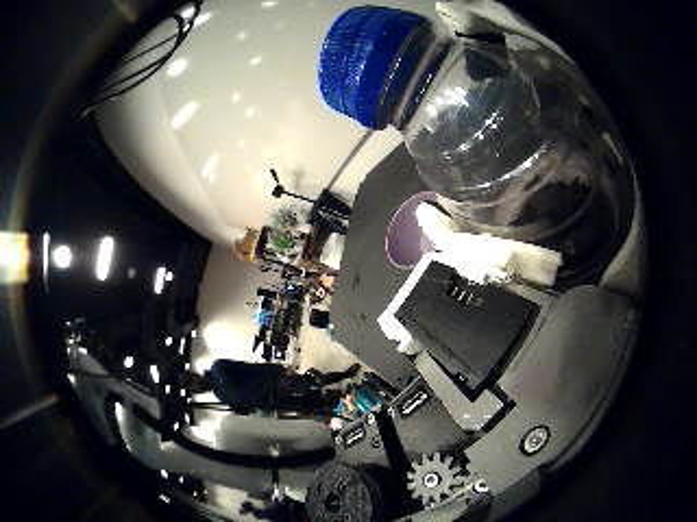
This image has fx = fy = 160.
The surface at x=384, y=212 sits 63.4 centimeters from the camera.
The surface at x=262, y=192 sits 141.6 centimeters from the camera.
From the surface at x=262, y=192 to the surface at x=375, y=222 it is 126.7 centimeters.
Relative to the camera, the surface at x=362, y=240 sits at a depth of 72.8 centimeters.
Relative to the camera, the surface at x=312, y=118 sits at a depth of 64.8 centimeters.
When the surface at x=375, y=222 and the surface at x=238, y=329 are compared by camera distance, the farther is the surface at x=238, y=329.
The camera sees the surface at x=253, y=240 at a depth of 239.7 centimeters.
